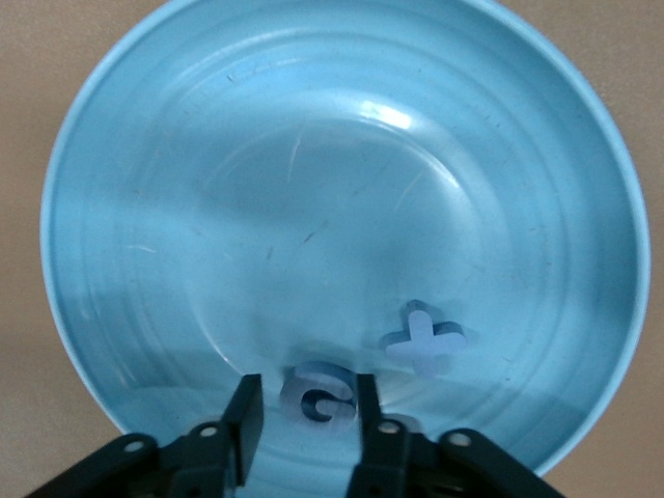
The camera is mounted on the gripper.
In terms of distance to the camera, between the surface at (115, 184) and the surface at (560, 173) the larger belongs to the surface at (115, 184).
Weighing the surface at (156, 422) against the surface at (178, 78) for camera distance, the nearer is the surface at (178, 78).
Relative to the camera, the surface at (93, 30) sits at a depth of 14.0 cm.
The 3D distance between the surface at (178, 78) and the surface at (93, 30) comes to 4.3 cm.
